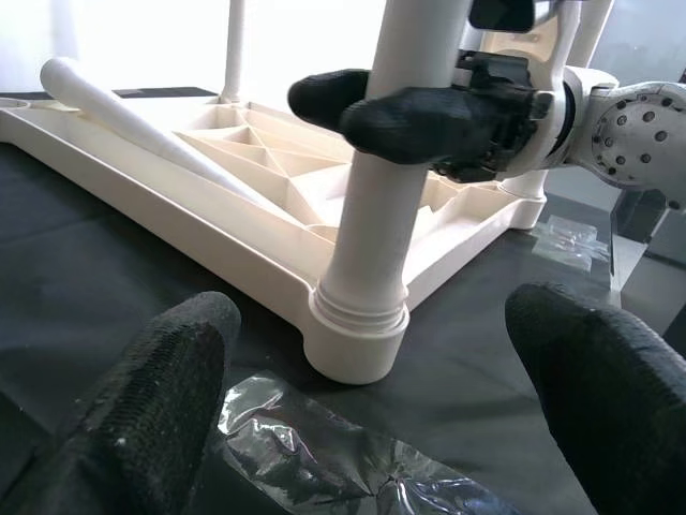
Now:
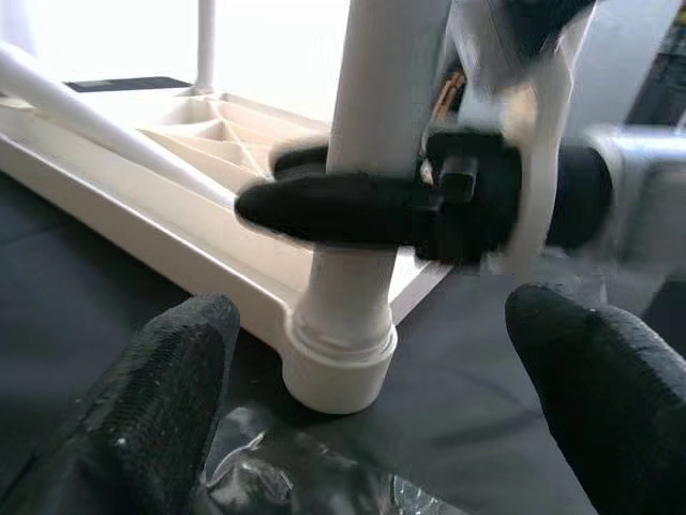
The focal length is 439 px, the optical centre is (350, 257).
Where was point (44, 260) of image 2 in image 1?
[86, 242]
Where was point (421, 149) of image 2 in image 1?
moved
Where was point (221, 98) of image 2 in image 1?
[246, 106]
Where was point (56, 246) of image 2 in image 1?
[96, 231]
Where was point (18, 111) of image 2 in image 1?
[64, 113]
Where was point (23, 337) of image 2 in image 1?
[68, 305]
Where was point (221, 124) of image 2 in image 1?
[247, 130]
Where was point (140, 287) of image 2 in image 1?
[171, 269]
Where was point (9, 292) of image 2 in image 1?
[56, 268]
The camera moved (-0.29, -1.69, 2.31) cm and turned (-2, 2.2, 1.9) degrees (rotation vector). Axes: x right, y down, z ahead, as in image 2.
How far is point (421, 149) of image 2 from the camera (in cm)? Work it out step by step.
Match in image 1: it moved, so can't triangulate
Depth by eye ≈ 18.5 cm
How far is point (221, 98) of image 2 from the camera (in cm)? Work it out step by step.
Match in image 1: (246, 106)
Lens distortion: small
With the camera's turn undone = (246, 106) rotated by (2, -2.2, -1.9) degrees = (221, 91)
Shift in y = 91 - 98 = -7 px, too small to triangulate
Depth by eye ≈ 62.2 cm
